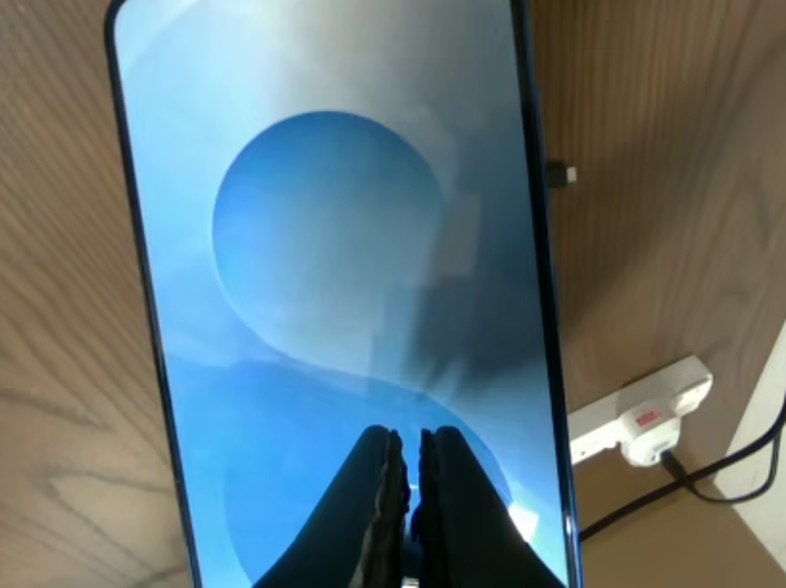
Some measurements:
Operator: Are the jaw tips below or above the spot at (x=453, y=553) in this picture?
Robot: above
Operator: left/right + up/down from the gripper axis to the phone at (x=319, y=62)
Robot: left: 1.3 centimetres / up: 5.4 centimetres
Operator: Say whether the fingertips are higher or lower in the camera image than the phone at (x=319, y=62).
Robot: lower
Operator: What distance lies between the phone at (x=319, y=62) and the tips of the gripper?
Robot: 6.5 centimetres
